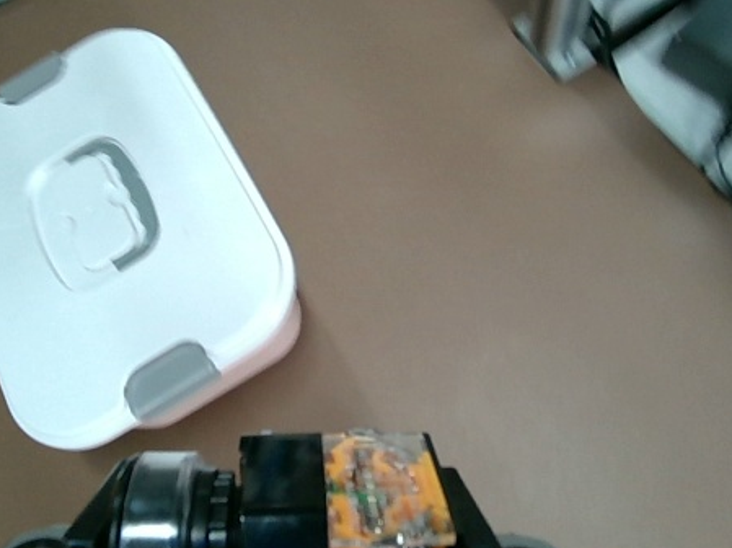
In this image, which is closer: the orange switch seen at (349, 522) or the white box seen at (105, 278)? the orange switch
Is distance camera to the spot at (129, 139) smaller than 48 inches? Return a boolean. true
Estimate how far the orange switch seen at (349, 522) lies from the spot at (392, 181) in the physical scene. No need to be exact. approximately 21 inches
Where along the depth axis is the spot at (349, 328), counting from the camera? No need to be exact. approximately 23 inches
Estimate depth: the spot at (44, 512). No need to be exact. approximately 23 inches
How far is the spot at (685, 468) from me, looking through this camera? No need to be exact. approximately 20 inches
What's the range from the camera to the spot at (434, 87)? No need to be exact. approximately 26 inches
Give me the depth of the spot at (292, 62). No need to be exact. approximately 27 inches
